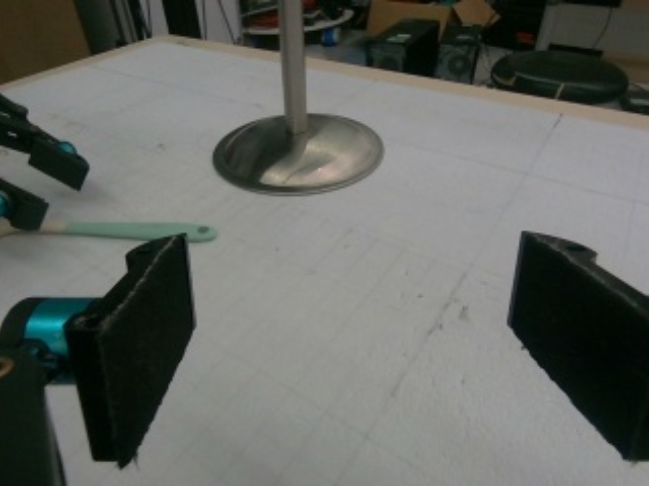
Is pixel (94, 294) nearer to the camera than the spatula located at (114, 231), or the other way round?
pixel (94, 294)
How far is the spatula located at (114, 231) to pixel (554, 254) (inches)? Number only.
11.0
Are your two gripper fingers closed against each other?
No, they're apart.
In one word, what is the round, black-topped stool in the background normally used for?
Sitting
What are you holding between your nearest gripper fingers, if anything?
Nothing
